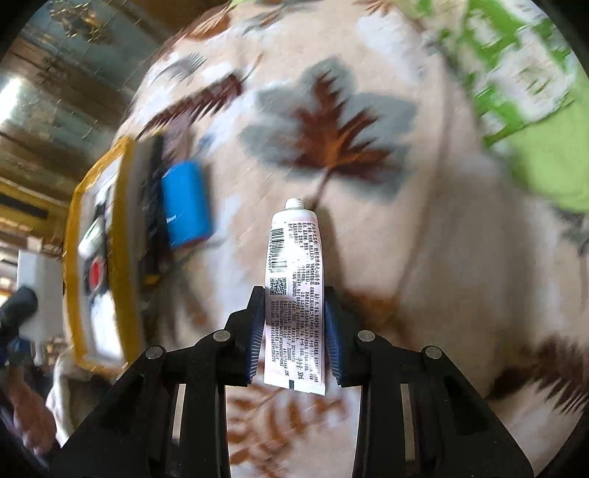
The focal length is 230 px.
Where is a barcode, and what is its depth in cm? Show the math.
Pixel: (278, 248)
Edges: (277, 228), (277, 272)
Span in the image = 272 − 228 = 44 px
Actual span ≈ 2.4 cm
Depth = focal length × actual span ÷ span in the image = 230 × 2.4 ÷ 44 = 12.5 cm
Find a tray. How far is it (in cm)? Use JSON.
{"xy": [120, 228], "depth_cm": 18.9}
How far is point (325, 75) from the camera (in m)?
0.156
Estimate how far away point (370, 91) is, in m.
0.136
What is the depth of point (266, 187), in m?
0.156
